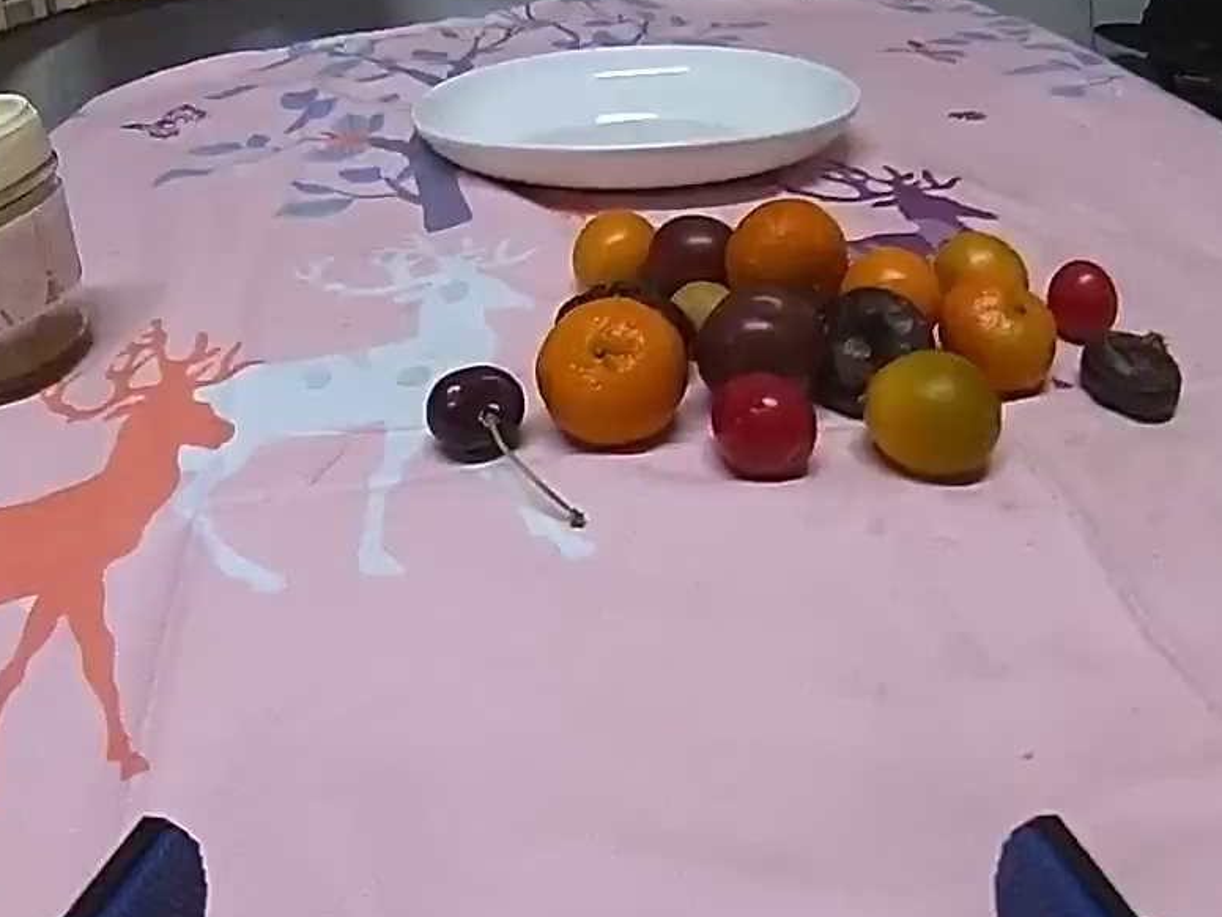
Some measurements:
the red cherry tomato at x=764, y=415 width estimate: 2.9 cm.
farther from lens, the red cherry tomato at x=764, y=415 or the white plate: The white plate.
line length the red cherry tomato at x=764, y=415 to the white plate at x=676, y=115: 36.3 cm.
